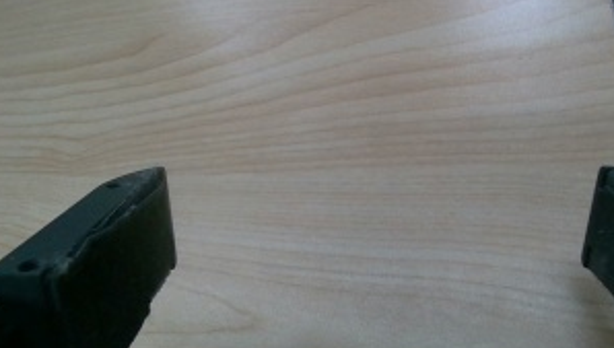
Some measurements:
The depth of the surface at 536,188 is 119 mm.
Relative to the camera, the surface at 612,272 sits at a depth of 79 mm.
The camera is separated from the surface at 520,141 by 129 mm.
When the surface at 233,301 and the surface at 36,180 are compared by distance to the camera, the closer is the surface at 233,301.
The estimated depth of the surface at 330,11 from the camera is 199 mm.
